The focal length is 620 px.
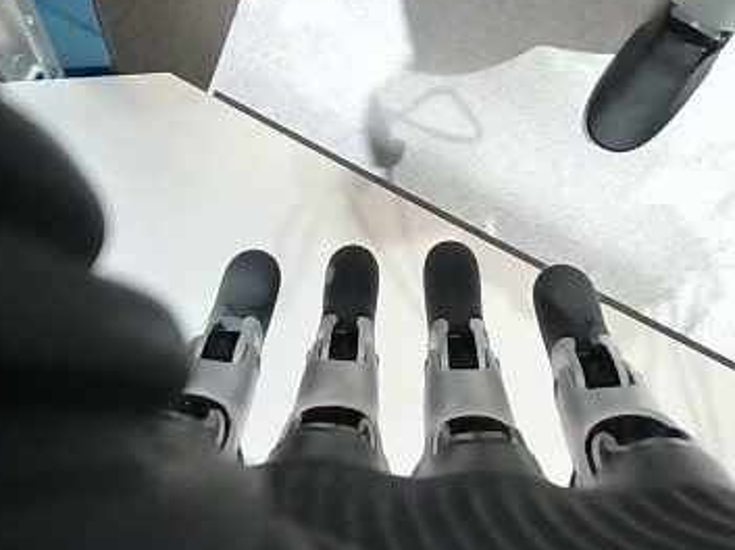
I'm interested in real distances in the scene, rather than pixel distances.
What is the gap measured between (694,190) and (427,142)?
240 mm

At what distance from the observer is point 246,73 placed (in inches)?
24.45

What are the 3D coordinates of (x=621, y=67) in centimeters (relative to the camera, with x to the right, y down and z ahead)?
(20.8, -17.1, 51.8)

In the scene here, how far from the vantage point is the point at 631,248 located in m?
0.584

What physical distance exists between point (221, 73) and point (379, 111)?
0.169 metres

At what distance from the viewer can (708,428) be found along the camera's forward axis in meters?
0.389

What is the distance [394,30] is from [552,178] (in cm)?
20.1

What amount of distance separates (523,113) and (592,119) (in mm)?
61

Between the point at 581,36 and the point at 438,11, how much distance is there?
125 millimetres

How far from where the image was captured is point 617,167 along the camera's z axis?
570 mm

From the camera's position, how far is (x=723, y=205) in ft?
1.824

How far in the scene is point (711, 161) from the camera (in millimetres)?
549

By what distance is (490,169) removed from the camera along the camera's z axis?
1.951 feet

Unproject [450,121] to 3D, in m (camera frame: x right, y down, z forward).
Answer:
(0.079, -0.146, 0.591)

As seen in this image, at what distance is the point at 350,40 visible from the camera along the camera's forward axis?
1.925 ft

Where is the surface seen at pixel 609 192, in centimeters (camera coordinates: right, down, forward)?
(22.1, -7.6, 57.6)

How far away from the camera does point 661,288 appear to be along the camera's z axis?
586 millimetres

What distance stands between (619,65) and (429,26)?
16.6 cm
